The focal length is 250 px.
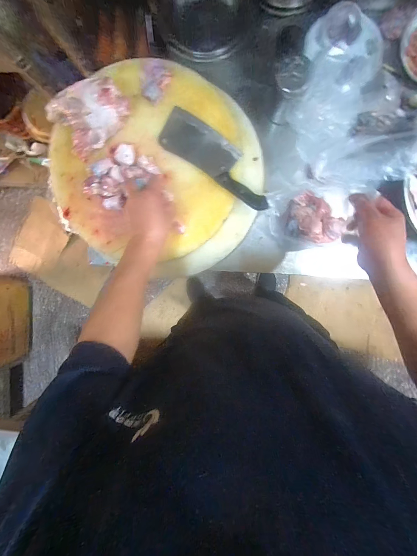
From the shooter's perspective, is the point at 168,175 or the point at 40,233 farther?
the point at 40,233

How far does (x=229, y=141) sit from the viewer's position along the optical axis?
1.689 feet

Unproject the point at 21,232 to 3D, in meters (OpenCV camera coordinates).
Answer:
(-1.141, -0.279, 1.500)

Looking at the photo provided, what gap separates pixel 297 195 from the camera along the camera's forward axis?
61.5 cm

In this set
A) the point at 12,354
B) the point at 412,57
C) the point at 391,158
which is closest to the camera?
the point at 391,158

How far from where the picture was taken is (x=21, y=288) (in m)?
1.412

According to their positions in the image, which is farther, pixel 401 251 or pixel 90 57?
pixel 90 57

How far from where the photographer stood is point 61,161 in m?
0.550

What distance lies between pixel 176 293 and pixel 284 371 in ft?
3.246

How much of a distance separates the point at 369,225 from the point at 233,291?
1016 millimetres

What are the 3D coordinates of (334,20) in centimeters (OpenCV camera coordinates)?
(30.4, -62.2, 59.2)

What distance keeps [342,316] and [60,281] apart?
167.8 cm

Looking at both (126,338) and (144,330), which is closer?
(126,338)

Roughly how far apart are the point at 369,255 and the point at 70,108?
0.634 meters

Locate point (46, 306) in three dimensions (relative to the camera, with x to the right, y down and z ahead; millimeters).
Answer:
(-985, 171, 1487)

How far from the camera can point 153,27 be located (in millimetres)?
564

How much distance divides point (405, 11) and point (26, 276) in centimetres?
194.4

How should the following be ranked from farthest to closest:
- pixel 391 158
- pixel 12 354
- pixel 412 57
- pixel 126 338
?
pixel 12 354 → pixel 412 57 → pixel 391 158 → pixel 126 338

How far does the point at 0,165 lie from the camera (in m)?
1.315

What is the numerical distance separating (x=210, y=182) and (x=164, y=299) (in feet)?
3.333

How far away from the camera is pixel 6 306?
1.322 m

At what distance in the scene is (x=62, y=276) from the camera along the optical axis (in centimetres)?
151.7

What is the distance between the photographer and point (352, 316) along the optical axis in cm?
131.9
